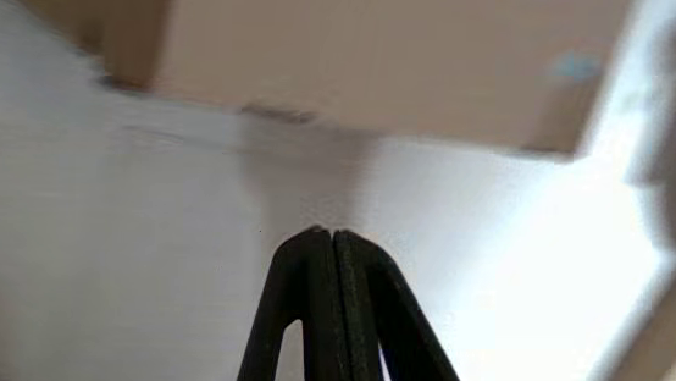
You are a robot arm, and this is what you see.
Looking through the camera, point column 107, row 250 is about 50.7 cm away.
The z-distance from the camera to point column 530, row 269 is 87.0 cm.
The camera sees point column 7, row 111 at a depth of 43.3 cm.
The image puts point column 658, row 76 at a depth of 87.0 cm.
